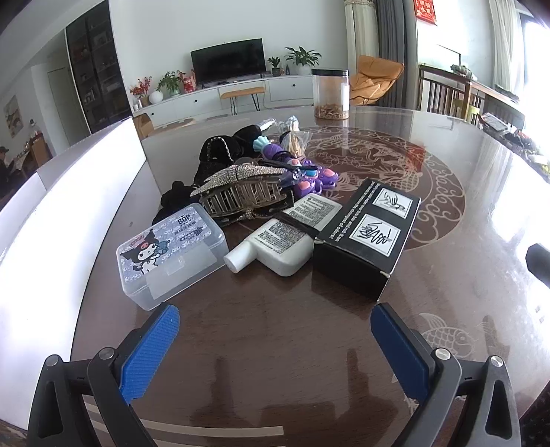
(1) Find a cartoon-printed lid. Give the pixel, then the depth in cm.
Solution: (171,255), 14 cm
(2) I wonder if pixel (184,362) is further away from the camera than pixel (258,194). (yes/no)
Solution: No
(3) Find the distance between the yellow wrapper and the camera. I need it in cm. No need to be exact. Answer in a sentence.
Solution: I can't spot any yellow wrapper.
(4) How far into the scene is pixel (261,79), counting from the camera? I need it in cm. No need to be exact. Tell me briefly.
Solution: About 230 cm from the camera.
